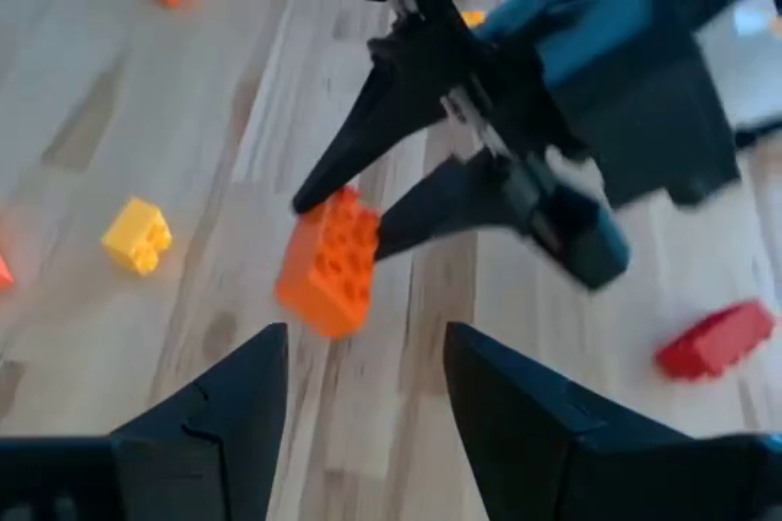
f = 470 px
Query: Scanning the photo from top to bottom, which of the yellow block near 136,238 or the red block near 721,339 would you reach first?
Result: the yellow block
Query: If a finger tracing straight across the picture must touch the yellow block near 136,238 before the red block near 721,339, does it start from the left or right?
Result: left
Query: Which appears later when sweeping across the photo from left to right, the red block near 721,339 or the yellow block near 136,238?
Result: the red block
